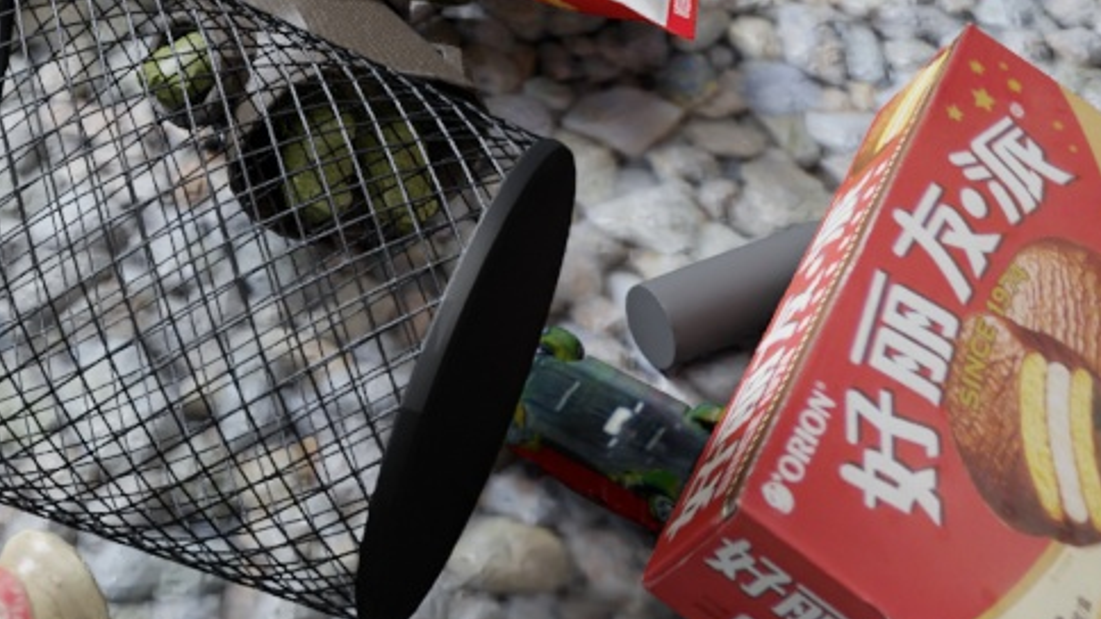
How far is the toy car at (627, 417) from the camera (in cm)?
65.9
